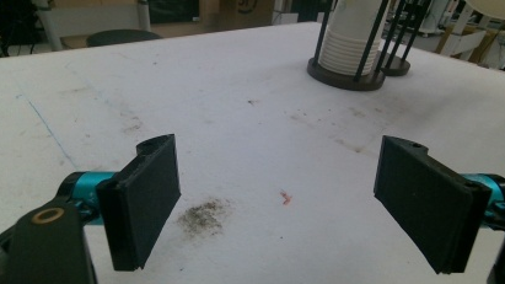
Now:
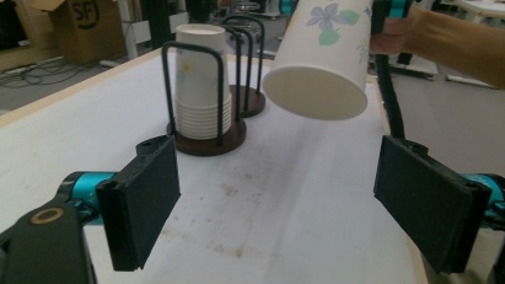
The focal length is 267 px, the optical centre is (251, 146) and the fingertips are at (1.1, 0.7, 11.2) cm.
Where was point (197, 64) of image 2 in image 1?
out of view
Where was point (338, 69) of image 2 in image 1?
out of view
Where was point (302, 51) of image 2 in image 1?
out of view
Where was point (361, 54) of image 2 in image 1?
out of view
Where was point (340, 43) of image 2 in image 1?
out of view
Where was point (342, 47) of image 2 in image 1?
out of view
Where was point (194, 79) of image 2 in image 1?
[354, 10]
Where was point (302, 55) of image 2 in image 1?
out of view
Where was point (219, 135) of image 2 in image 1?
[357, 74]
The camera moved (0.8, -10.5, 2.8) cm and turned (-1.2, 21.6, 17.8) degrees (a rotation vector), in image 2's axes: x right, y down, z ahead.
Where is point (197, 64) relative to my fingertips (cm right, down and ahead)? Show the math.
Match in image 1: out of view, so can't triangulate
Depth by eye ~ 28.6 cm
Right of the camera = (x - centre x) * depth / focal length = (197 - 251) * 28.6 / 267 = -5.8 cm
Down from the camera = (y - centre y) * depth / focal length = (64 - 146) * 28.6 / 267 = -8.8 cm
From the fingertips = (right, down, depth) - fingertips = (-5.8, -8.8, 28.6) - (1.1, 0.7, 11.2) = (-6.9, -9.5, 17.4) cm
Between the fingers? no
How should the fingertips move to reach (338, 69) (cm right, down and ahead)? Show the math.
Match in image 1: out of view, so can't triangulate
Depth by eye ~ 14.4 cm
Right of the camera = (x - centre x) * depth / focal length = (338 - 251) * 14.4 / 267 = 4.7 cm
Down from the camera = (y - centre y) * depth / focal length = (69 - 146) * 14.4 / 267 = -4.2 cm
From the fingertips = (right, down, depth) - fingertips = (4.7, -4.2, 14.4) - (1.1, 0.7, 11.2) = (3.6, -4.9, 3.2) cm
Between the fingers? no
